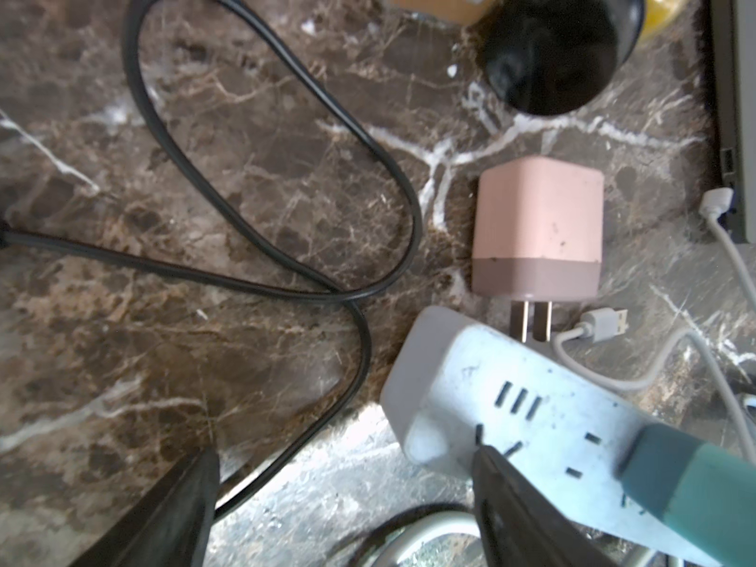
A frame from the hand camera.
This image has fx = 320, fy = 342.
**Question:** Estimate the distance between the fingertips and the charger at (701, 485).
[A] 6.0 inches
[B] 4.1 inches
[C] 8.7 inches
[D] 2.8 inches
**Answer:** B

